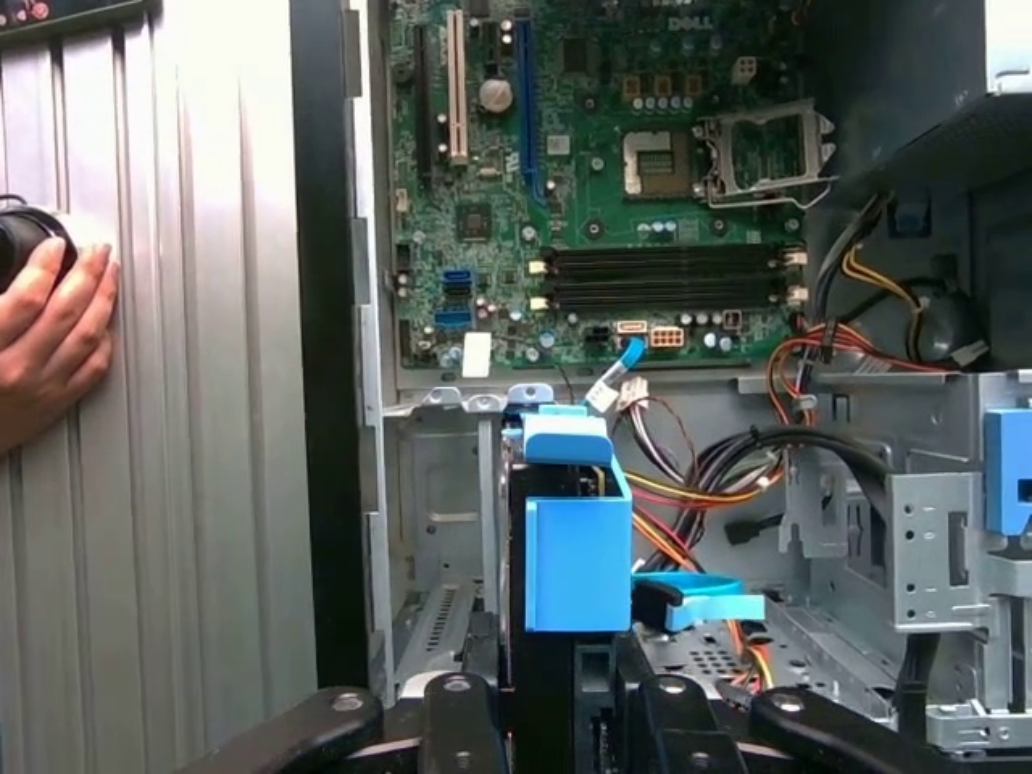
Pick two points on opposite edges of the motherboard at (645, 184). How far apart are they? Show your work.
Actual size ≈ 24.7 cm
Edge pixels: (394, 184), (818, 184)
Size in pixels = 818 - 394 = 424 px
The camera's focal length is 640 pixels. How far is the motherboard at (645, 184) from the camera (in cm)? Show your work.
Distance = focal length · actual size / size in pixels = 640 · 24.7 / 424 = 37.3 cm
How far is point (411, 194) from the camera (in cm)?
38.5
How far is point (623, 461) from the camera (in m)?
0.396
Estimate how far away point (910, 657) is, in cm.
25.9
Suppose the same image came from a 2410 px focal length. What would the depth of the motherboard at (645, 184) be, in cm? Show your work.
Distance = focal length · actual size / size in pixels = 2410 · 24.7 / 424 = 140.4 cm
